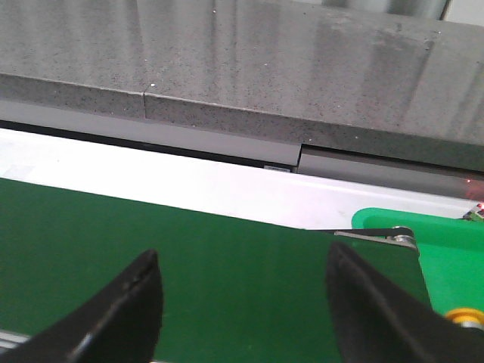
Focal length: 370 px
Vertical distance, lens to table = 32.6 centimeters
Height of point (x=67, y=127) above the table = 2.1 centimeters
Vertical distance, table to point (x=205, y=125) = 6.1 centimeters
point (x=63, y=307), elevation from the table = 6.8 centimeters
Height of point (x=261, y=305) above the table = 6.8 centimeters
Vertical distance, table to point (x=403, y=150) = 7.0 centimeters
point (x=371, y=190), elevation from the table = 0.0 centimeters
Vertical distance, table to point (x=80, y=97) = 7.6 centimeters
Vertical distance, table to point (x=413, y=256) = 7.0 centimeters
